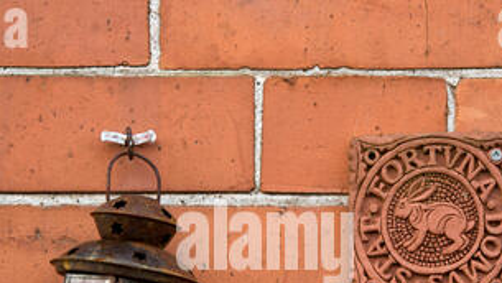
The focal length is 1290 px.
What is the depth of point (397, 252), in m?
0.767
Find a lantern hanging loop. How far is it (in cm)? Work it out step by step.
Pixel: (132, 155)
Opposite edges: (129, 127), (157, 201)
Size in pixels = √((157 − 129)² + (201 − 127)²) = 79 px
Actual size ≈ 4.7 cm
Distance = focal length × actual size / size in pixels = 1290 × 4.7 / 79 = 76.7 cm
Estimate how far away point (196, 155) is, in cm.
77.3
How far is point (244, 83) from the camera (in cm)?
77.5
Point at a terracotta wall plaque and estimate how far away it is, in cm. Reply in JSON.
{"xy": [433, 222], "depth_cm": 76.5}
